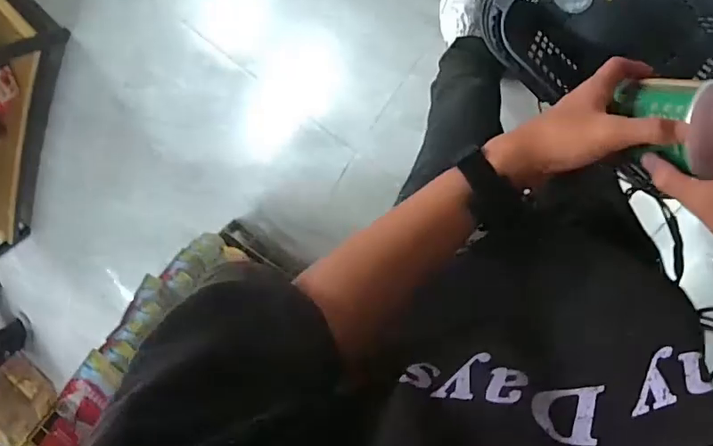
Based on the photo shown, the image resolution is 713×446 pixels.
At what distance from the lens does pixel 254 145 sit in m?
1.608

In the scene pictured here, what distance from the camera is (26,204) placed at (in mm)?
2022

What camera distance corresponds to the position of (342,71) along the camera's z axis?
1.417 meters

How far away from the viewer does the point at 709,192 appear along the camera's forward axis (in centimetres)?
34.3

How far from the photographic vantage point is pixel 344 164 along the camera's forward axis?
1.490m

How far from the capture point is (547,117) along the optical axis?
0.395 m

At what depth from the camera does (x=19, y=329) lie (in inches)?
97.80

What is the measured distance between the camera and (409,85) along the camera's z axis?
53.27 inches

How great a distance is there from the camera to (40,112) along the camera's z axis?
182.2 centimetres
